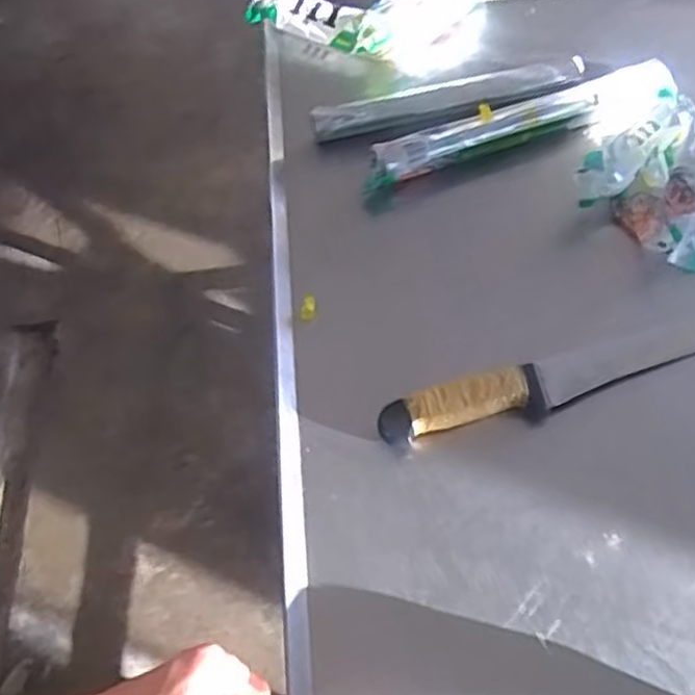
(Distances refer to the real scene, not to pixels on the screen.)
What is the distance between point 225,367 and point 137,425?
0.214 m

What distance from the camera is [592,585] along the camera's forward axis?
526mm

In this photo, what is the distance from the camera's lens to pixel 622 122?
77.7 cm

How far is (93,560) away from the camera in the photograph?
4.463ft

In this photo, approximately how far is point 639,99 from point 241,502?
0.968 meters

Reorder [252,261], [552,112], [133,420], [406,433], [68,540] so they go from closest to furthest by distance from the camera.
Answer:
[406,433], [552,112], [68,540], [133,420], [252,261]

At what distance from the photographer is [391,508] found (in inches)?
22.68

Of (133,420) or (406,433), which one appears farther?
(133,420)

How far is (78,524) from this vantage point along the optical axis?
1410mm

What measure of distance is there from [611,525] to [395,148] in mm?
421

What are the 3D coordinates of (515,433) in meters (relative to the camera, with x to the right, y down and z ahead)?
(0.140, 0.071, 0.602)

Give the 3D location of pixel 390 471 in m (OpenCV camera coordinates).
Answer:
(0.035, 0.102, 0.595)

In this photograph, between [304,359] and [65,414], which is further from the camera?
[65,414]

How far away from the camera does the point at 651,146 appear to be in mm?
712

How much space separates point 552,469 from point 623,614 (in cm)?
11.7

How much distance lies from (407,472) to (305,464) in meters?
0.084

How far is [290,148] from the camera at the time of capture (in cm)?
83.0

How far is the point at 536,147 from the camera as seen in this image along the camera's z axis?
784 mm

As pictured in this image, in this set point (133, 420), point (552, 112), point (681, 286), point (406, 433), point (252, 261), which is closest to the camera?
point (406, 433)

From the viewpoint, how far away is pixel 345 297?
0.782 m

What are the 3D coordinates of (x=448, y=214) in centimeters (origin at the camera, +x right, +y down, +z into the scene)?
(10.9, -14.3, 78.2)

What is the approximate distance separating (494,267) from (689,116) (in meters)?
0.242

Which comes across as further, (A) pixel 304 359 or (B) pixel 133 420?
(B) pixel 133 420
